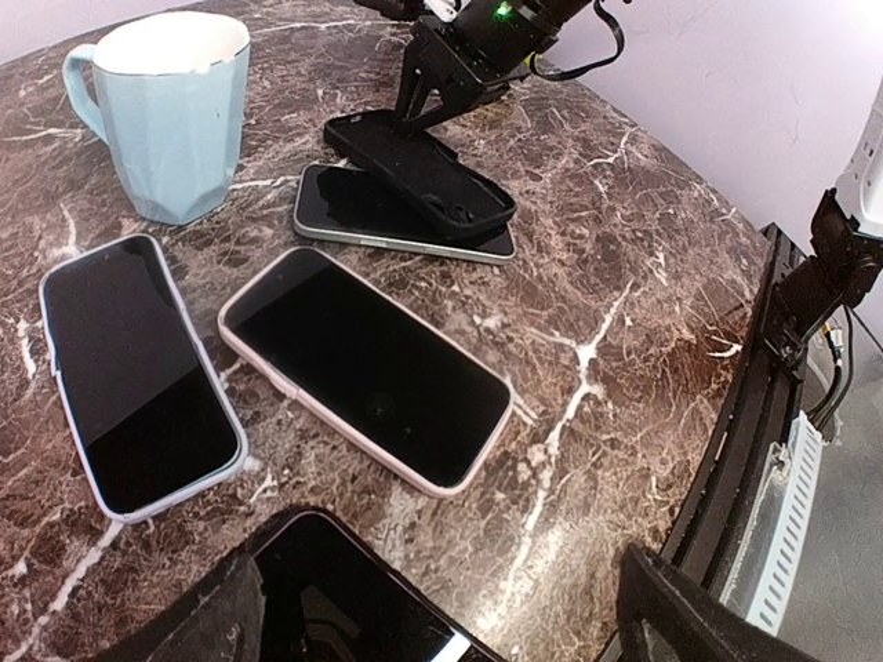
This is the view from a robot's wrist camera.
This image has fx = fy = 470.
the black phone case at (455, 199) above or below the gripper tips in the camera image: Above.
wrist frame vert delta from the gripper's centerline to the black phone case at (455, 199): Up by 4.2cm.
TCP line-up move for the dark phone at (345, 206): Left by 5.8cm and up by 4.2cm.
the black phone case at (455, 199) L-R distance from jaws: Right by 1.4cm.
